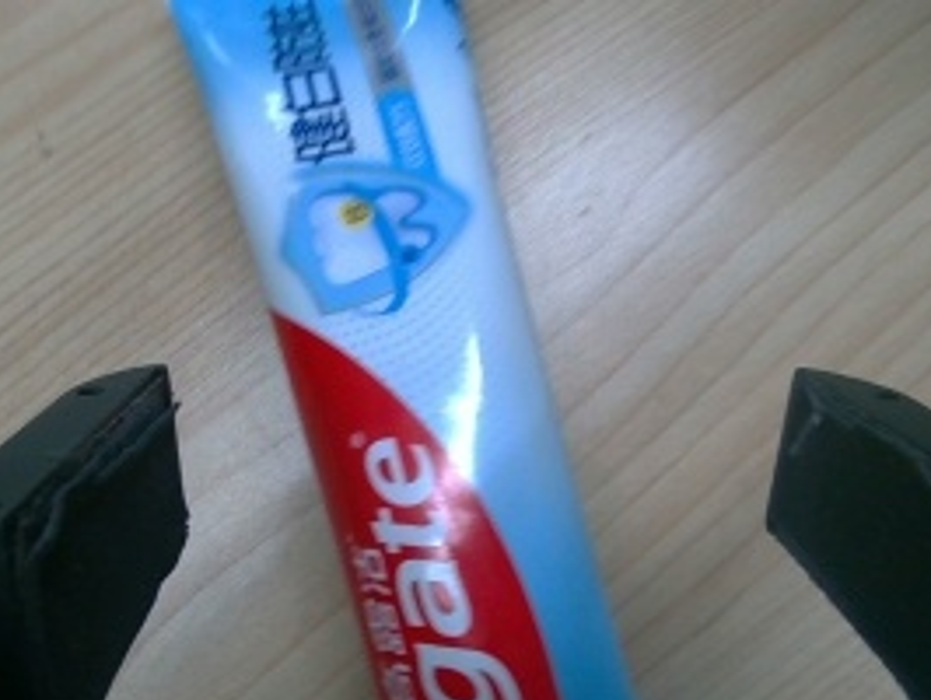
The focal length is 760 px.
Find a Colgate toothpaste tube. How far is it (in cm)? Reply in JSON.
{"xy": [334, 78], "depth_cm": 13.5}
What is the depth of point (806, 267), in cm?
14.7
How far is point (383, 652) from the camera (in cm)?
11.2
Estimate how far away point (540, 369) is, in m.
0.128
